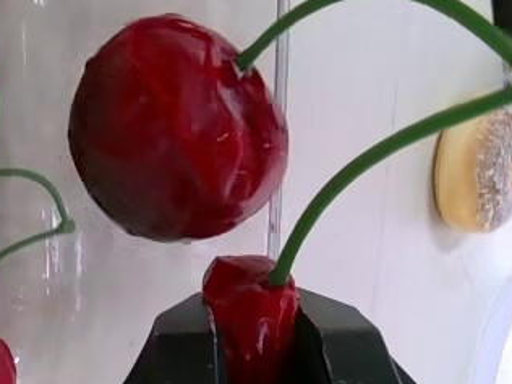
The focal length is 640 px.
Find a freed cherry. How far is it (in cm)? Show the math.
Position in the image: (179, 136)
Endpoints: (95, 55), (252, 212)
Size in pixels = sqrt((252 - 95)**2 + (212 - 55)**2) = 222 px
True size ~ 3.0 cm
Distance from the camera = focal length * true size / size in pixels = 640 * 3.0 / 222 = 8.6 cm
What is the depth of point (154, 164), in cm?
8.4
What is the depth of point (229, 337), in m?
0.085
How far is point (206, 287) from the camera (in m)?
0.092
